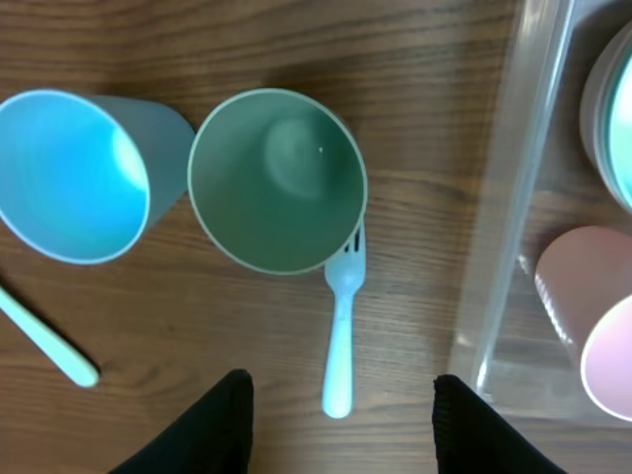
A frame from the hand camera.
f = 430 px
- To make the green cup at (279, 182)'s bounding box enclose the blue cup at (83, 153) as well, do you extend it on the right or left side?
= left
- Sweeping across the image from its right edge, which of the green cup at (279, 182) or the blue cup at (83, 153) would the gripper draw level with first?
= the green cup
